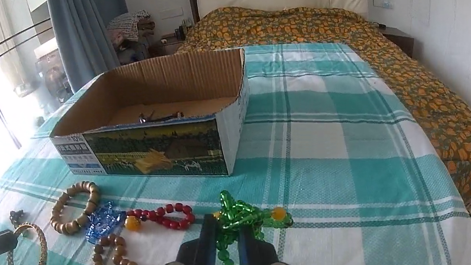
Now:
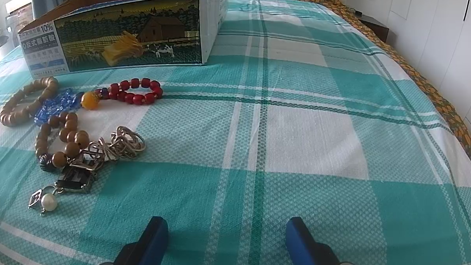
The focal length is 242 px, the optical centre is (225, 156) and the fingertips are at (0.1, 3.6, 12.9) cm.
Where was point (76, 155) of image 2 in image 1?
out of view
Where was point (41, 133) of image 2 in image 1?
[96, 255]
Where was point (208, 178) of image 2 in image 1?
out of view
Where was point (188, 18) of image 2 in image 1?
[209, 140]
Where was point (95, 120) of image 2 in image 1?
[140, 244]
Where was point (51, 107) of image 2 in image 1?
[98, 224]
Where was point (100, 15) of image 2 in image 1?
[125, 135]
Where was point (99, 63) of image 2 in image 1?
[133, 171]
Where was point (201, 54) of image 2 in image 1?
[226, 167]
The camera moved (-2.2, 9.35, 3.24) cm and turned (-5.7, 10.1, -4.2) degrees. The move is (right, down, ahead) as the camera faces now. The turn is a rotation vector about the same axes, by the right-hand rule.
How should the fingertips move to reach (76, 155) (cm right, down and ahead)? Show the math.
Same point in image 1: out of view, so can't triangulate
Depth ≈ 14.2 cm
Right of the camera ≈ -10.2 cm
Down from the camera ≈ -0.1 cm
From the fingertips = (right, down, depth) − fingertips = (-10.2, -0.1, 14.2) − (0.1, 3.6, 12.9) = (-10.3, -3.7, 1.3) cm
If I closed now, would that point be between the fingertips? no
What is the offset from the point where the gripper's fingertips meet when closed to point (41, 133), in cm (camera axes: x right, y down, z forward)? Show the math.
Same point in image 1: (96, 255)
Lens distortion: too large to triangulate
Depth ≈ 16.5 cm
Right of the camera ≈ -16.0 cm
Down from the camera ≈ -2.0 cm
From the fingertips = (right, down, depth) − fingertips = (-16.0, -2.0, 16.5) − (0.1, 3.6, 12.9) = (-16.1, -5.6, 3.6) cm
If I closed now, would that point be between the fingertips? no
